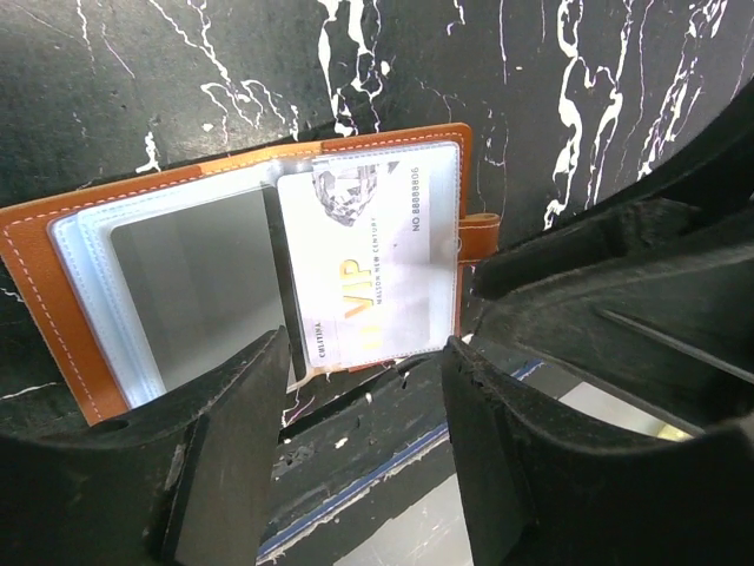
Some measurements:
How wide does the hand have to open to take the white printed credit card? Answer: Probably around 6 cm.
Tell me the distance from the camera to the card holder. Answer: It's roughly 14 cm from the lens.
